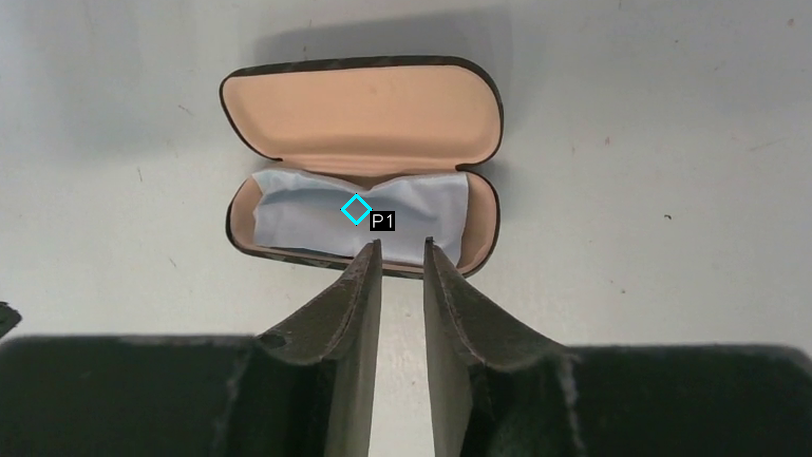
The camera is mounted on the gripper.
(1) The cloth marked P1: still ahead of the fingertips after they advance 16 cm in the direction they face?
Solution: Nope
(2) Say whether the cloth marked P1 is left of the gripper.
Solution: Yep
